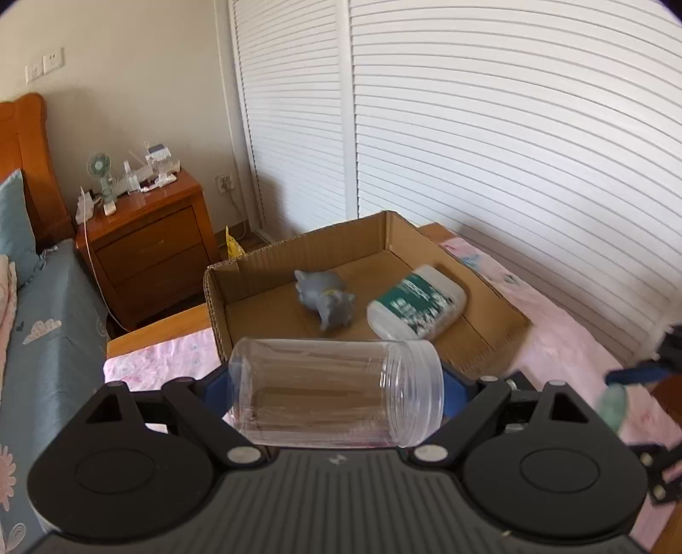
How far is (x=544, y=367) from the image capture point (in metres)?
0.28

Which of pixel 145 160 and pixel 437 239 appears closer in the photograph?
pixel 437 239

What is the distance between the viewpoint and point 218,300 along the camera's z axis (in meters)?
0.34

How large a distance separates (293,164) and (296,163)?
2.0 cm

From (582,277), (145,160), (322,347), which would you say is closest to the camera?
(322,347)

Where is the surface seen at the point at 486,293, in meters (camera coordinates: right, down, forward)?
(0.147, 0.007, 0.287)

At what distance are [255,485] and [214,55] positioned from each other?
4.947 ft

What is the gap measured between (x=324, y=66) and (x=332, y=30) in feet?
0.37

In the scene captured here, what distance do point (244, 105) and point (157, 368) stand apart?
4.086ft

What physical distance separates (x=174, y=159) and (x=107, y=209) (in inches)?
17.64

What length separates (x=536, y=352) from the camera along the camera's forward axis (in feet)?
0.99

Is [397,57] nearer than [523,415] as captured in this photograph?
No

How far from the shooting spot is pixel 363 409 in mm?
131

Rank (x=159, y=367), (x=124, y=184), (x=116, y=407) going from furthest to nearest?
(x=124, y=184) > (x=159, y=367) > (x=116, y=407)

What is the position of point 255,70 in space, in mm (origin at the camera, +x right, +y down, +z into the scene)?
(-308, -820, 977)

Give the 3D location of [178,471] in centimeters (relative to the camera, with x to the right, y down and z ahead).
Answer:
(-3.2, 3.7, 4.9)

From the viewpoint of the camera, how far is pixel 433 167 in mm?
583

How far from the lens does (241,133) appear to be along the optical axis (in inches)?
50.59

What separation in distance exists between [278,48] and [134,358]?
985 millimetres

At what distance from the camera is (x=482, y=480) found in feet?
0.16

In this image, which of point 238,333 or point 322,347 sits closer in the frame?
point 322,347

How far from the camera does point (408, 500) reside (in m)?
0.05

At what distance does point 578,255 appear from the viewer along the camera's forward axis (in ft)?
1.34
